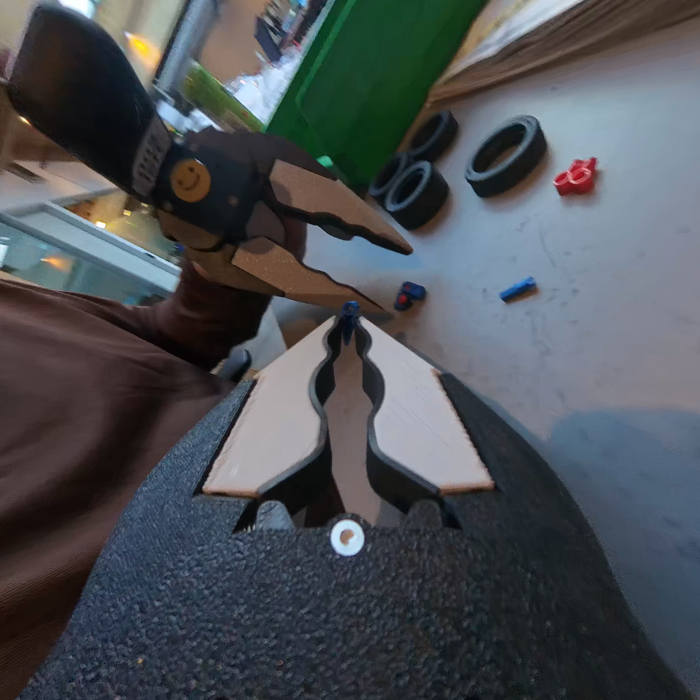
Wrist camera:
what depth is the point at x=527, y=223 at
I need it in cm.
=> Estimated at 15.6 centimeters.
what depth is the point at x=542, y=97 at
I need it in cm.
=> Estimated at 18.3 centimeters.
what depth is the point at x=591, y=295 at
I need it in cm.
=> Estimated at 12.0 centimeters.
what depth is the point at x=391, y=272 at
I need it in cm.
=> Estimated at 23.1 centimeters.
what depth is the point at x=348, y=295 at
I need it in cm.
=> Estimated at 18.5 centimeters.
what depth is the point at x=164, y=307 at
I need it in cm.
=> Estimated at 35.8 centimeters.
